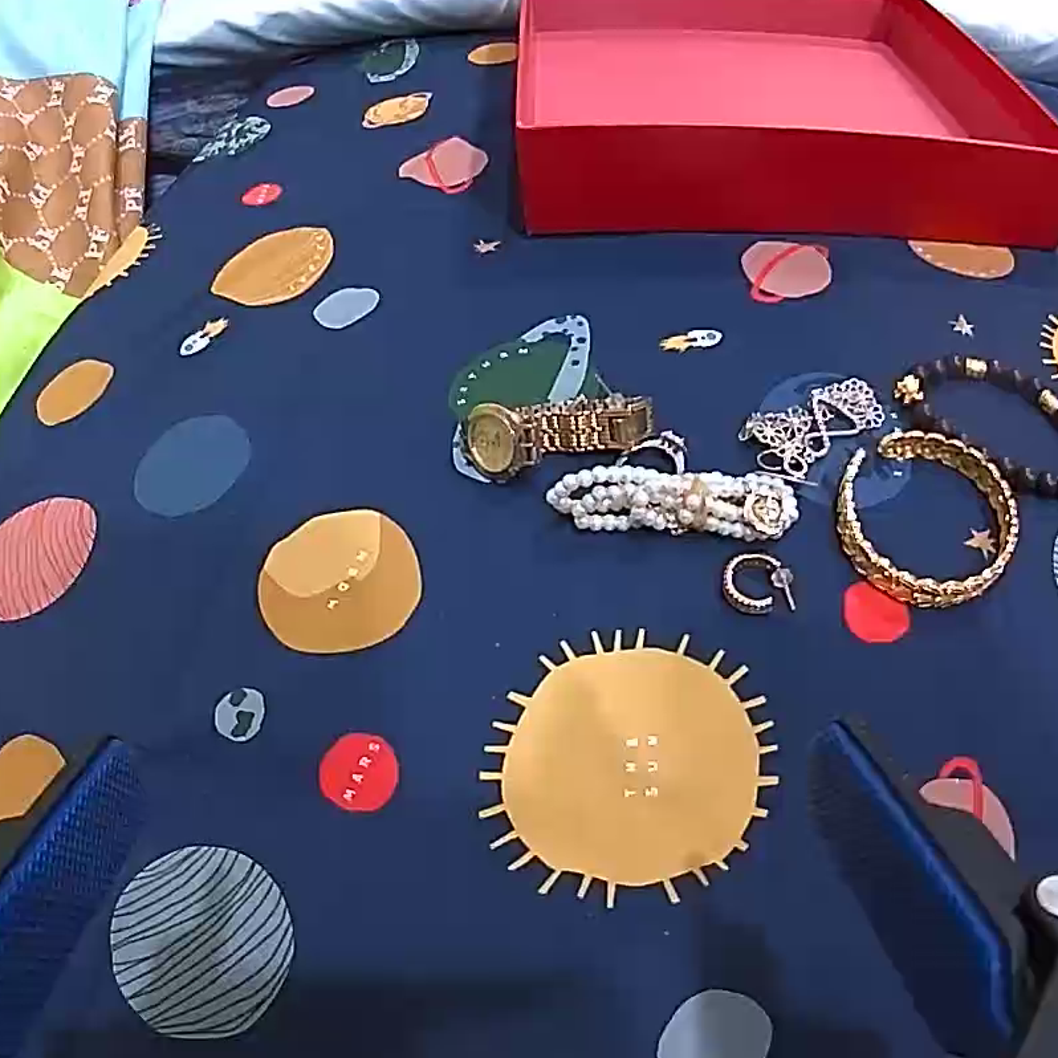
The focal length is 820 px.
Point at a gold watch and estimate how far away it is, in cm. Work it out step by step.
Pixel: (508, 440)
Edge pixels: (465, 443), (651, 432)
Size in the image = √((651 − 465)² + (443 − 432)²) = 186 px
Physical size ≈ 5.5 cm
Distance from the camera = focal length × physical size ÷ size in the image = 820 × 5.5 ÷ 186 = 24.2 cm
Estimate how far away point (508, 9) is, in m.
0.45
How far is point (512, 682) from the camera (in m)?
0.20
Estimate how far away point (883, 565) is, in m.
0.20
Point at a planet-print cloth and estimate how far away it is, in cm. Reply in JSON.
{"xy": [479, 1002], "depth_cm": 14.9}
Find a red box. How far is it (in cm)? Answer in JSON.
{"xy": [759, 100], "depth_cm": 37.6}
